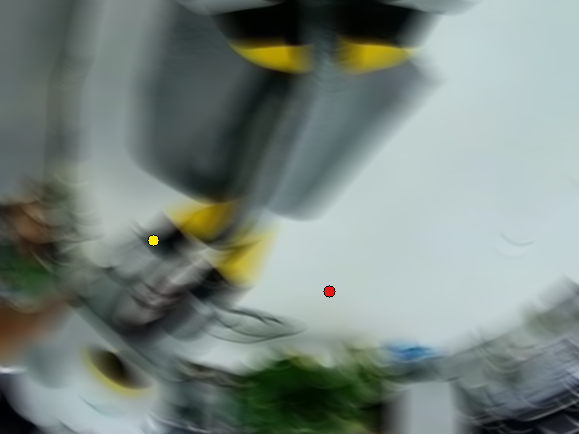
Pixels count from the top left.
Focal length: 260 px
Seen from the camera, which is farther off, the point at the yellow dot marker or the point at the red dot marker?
The point at the red dot marker
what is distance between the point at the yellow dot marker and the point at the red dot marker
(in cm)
32.2 cm
